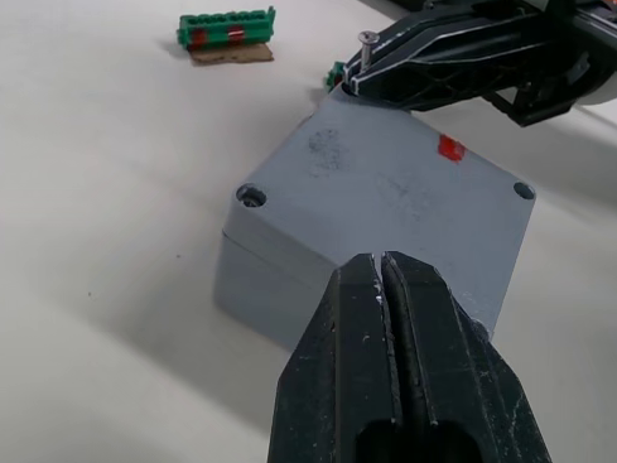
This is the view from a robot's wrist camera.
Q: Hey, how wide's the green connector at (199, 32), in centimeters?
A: Roughly 1.5 centimeters.
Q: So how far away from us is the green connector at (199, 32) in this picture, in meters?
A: Roughly 0.233 meters.
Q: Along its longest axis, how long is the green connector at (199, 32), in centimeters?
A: Roughly 4.7 centimeters.
